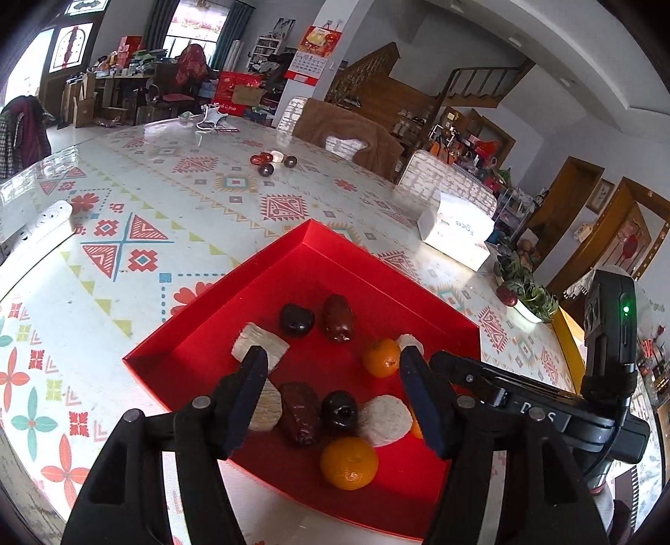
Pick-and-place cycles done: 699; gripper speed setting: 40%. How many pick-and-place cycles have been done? 699 cycles
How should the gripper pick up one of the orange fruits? Close the jaws gently around its sides and lift it straight up, so the soft fruit isn't squashed.
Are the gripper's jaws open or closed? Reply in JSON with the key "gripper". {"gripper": "open"}
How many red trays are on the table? There is one red tray on the table.
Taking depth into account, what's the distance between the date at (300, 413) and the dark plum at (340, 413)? 1.0 inches.
